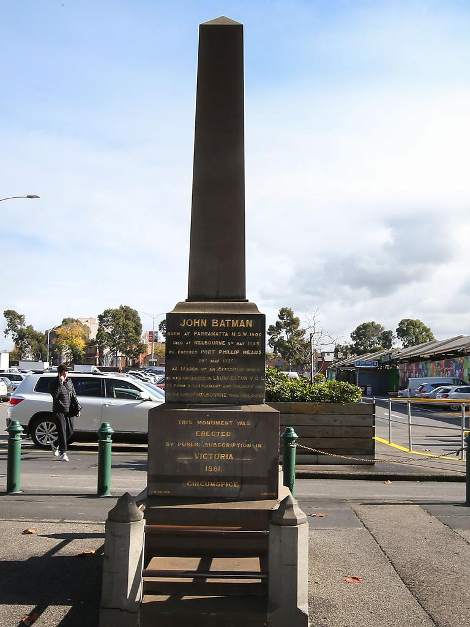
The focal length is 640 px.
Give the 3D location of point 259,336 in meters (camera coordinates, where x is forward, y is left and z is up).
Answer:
(6.52, -0.25, -0.23)

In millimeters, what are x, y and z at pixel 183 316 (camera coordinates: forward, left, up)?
(6531, 525, -34)

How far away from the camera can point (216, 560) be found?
5.48m

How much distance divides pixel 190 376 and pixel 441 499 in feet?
18.8

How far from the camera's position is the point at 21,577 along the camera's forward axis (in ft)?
19.8

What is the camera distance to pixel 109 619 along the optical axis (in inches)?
185

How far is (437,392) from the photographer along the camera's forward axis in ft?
129

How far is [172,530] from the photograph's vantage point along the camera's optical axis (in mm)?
5574

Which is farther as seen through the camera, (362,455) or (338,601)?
(362,455)

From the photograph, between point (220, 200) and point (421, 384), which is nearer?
point (220, 200)

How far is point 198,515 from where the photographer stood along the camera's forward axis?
574 centimetres

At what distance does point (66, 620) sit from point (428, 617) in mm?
2880

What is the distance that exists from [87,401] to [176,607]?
10837 mm

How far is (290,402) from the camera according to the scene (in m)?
13.8

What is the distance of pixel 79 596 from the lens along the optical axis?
5598 mm

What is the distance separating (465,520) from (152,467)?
4752mm

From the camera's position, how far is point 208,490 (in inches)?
236

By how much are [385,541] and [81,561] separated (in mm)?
3417

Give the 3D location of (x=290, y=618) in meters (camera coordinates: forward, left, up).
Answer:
(4.64, -0.40, -2.20)

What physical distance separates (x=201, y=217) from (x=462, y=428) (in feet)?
32.3

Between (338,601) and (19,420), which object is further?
(19,420)

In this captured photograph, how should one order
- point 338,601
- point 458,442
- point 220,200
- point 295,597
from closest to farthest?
point 295,597 < point 338,601 < point 220,200 < point 458,442

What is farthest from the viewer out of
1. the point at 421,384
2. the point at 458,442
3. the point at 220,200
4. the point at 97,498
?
the point at 421,384
